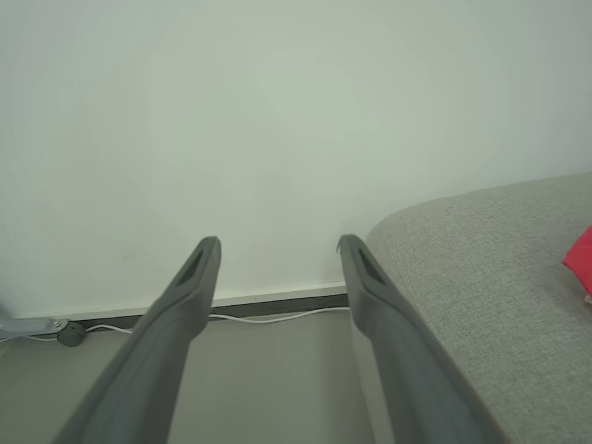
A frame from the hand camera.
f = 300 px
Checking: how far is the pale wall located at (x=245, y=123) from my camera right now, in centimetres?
Approximately 50.7 centimetres.
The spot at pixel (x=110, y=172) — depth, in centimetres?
54.7 centimetres.
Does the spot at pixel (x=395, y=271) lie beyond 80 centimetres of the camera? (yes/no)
No
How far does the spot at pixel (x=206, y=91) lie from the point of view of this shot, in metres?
Maybe 0.478 metres.
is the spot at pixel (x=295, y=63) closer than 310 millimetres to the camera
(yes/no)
No
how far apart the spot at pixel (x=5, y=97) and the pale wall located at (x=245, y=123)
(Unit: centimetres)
Just about 42.3 centimetres.
